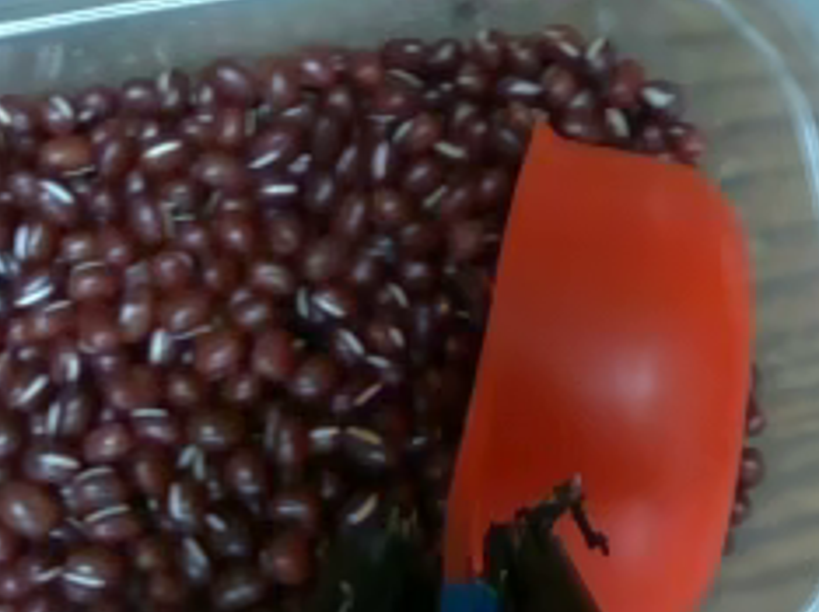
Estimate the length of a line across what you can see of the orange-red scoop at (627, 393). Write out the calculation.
Actual span ≈ 3.0 cm
Edge pixels: (481, 363), (738, 416)
Apparent span = √((738 - 481)² + (416 - 363)²) = 262 px
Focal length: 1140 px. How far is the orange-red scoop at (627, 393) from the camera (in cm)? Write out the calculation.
Depth = focal length × actual span / apparent span = 1140 × 3.0 / 262 = 13.1 cm
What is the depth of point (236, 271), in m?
0.15
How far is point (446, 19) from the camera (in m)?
0.16
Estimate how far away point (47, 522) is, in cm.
14.2
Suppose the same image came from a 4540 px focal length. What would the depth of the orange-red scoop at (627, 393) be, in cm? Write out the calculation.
Depth = focal length × actual span / apparent span = 4540 × 3.0 / 262 = 52.0 cm
